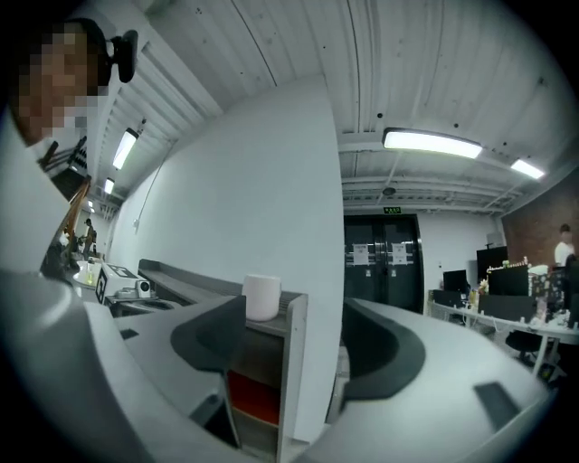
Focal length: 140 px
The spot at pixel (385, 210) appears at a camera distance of 2.198 metres.
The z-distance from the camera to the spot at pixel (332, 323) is 0.312 metres.
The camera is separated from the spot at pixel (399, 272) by 2.502 metres.
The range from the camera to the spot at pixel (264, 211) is 0.482 metres.
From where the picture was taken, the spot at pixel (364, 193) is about 2.596 metres away.
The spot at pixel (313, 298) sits 0.346 metres from the camera.
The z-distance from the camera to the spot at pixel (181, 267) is 0.552 metres.
